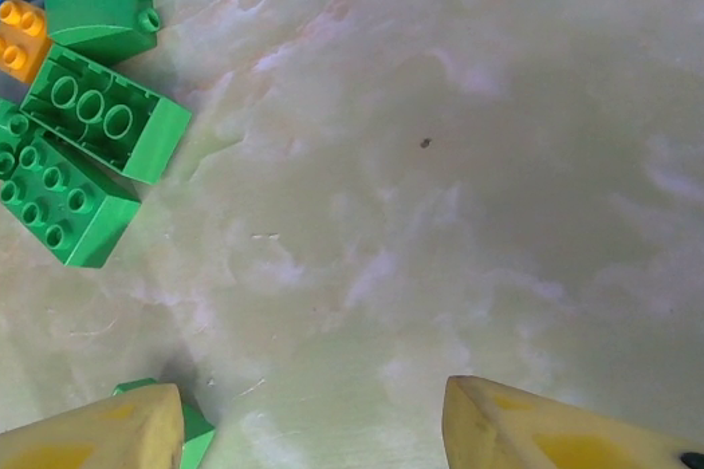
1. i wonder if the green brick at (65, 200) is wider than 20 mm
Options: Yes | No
Yes
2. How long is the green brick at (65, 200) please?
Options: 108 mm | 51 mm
51 mm
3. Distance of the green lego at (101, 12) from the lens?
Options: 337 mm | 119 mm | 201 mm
201 mm
